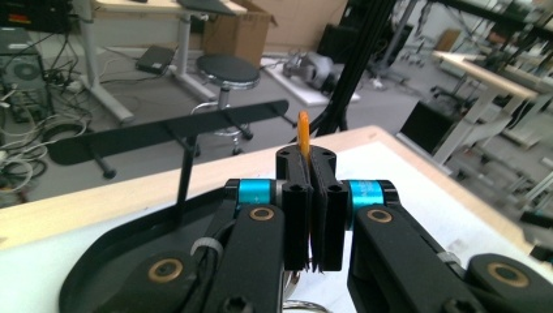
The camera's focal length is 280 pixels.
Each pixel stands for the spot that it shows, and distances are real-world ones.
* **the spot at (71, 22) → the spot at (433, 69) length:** 520.2 centimeters
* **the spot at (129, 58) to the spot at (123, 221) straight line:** 220.3 centimeters
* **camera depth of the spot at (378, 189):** 8.6 centimeters
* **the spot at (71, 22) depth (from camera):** 217.6 centimeters
